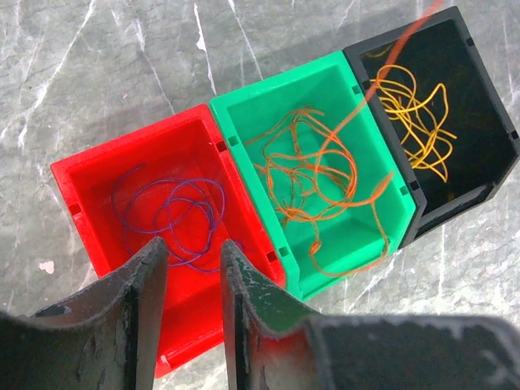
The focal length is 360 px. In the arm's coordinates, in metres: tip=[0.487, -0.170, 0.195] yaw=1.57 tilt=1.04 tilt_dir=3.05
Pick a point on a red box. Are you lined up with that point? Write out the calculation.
Red box: at (178, 146)
Going straight down, the gripper lands at: (168, 250)
Error right in the picture ≈ 0.004 m
Error up in the picture ≈ 0.087 m
Picture right, in the arm's axes = (cos(yaw), sin(yaw)) = (cos(1.57), sin(1.57)) = (0.001, 1.000)
Picture up, in the arm's axes = (-sin(yaw), cos(yaw)) = (-1.000, 0.001)
Move = error right × picture right + error up × picture up = 0.004 × (0.001, 1.000) + 0.087 × (-1.000, 0.001) = (-0.087, 0.004) m
Goal = tip + move = (0.487, -0.170) + (-0.087, 0.004) = (0.400, -0.166) m
Distance to move = √((-0.087)² + 0.004²) = 0.087 m
Lined up (within 0.02 m)? 0.087 ≥ 0.02, so no
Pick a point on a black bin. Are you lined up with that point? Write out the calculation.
Black bin: at (441, 58)
Going straight down, the gripper lands at: (168, 250)
Error right in the picture ≈ 0.243 m
Error up in the picture ≈ 0.179 m
Picture right, in the arm's axes = (cos(yaw), sin(yaw)) = (cos(1.57), sin(1.57)) = (0.001, 1.000)
Picture up, in the arm's axes = (-sin(yaw), cos(yaw)) = (-1.000, 0.001)
Move = error right × picture right + error up × picture up = 0.243 × (0.001, 1.000) + 0.179 × (-1.000, 0.001) = (-0.179, 0.243) m
Goal = tip + move = (0.487, -0.170) + (-0.179, 0.243) = (0.308, 0.073) m
Distance to move = √((-0.179)² + 0.243²) = 0.302 m
Lined up (within 0.02 m)? 0.302 ≥ 0.02, so no
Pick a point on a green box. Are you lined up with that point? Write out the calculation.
Green box: at (318, 85)
Going straight down, the gripper lands at: (168, 250)
Error right in the picture ≈ 0.121 m
Error up in the picture ≈ 0.141 m
Picture right, in the arm's axes = (cos(yaw), sin(yaw)) = (cos(1.57), sin(1.57)) = (0.001, 1.000)
Picture up, in the arm's axes = (-sin(yaw), cos(yaw)) = (-1.000, 0.001)
Move = error right × picture right + error up × picture up = 0.121 × (0.001, 1.000) + 0.141 × (-1.000, 0.001) = (-0.141, 0.121) m
Goal = tip + move = (0.487, -0.170) + (-0.141, 0.121) = (0.346, -0.049) m
Distance to move = √((-0.141)² + 0.121²) = 0.186 m
Lined up (within 0.02 m)? 0.186 ≥ 0.02, so no
